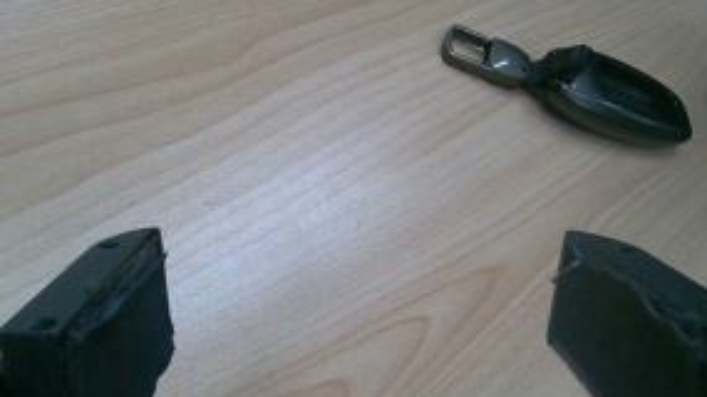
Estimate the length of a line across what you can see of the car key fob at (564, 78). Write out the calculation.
Actual span ≈ 13.1 cm
Opposite edges: (451, 30), (690, 132)
Span in the image = sqrt((690 - 451)^2 + (132 - 30)^2) = 260 px
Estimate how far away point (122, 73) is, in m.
0.188
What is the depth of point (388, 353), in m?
0.181
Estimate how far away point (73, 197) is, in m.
0.165
